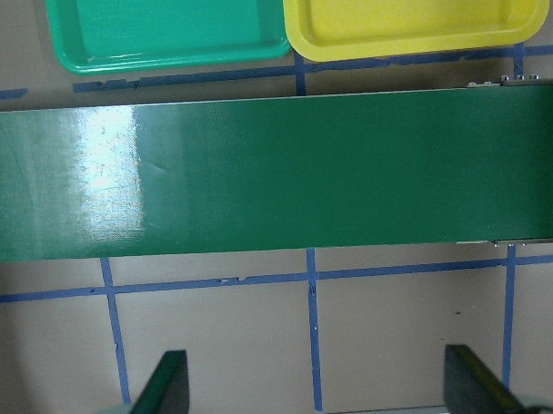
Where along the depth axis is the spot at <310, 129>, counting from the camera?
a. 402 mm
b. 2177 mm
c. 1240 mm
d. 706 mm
a
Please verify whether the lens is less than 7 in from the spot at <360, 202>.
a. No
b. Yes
a
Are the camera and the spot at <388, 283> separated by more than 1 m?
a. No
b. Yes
a
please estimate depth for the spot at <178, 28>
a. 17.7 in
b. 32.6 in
a
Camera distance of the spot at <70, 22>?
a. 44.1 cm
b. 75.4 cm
a
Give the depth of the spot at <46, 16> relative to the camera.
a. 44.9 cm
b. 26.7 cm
a
